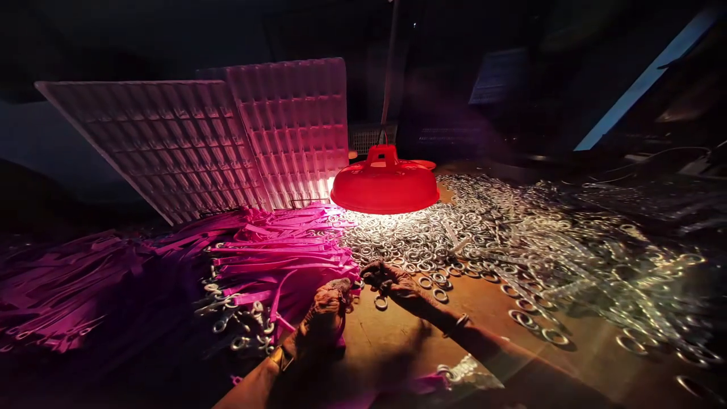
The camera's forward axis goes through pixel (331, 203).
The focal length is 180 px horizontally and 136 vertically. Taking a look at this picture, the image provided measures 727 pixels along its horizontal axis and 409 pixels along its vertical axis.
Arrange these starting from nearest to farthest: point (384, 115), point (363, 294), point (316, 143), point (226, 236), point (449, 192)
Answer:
1. point (384, 115)
2. point (363, 294)
3. point (316, 143)
4. point (226, 236)
5. point (449, 192)

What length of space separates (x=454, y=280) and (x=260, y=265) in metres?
0.45

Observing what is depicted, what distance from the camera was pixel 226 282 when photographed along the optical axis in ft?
1.24

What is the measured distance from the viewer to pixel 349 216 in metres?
0.60

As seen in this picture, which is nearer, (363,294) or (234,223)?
(363,294)

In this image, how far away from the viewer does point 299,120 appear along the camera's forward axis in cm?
48.9

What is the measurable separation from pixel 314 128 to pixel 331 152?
0.10 meters

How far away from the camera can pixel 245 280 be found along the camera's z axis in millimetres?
380

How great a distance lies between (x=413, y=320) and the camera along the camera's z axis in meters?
0.34

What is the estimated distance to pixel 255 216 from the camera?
647 mm

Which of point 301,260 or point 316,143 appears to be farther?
point 316,143

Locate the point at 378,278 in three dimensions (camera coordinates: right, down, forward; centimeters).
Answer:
(8.3, 17.5, 31.0)

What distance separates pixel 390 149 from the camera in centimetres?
39.9

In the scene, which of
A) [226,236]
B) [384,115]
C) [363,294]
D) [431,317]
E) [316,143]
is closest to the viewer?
[431,317]

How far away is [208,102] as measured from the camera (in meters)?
0.43

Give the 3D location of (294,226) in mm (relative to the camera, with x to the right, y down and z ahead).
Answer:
(-120, 102, 584)

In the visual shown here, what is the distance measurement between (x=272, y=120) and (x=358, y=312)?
2.140 feet

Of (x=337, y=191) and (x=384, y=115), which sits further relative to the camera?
(x=337, y=191)

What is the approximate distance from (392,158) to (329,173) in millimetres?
248

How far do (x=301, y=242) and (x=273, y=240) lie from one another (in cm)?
7.7

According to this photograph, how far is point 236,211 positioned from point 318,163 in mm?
384

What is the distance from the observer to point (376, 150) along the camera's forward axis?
1.303 feet

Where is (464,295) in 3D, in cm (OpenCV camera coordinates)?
(28.7, 26.1, 37.8)
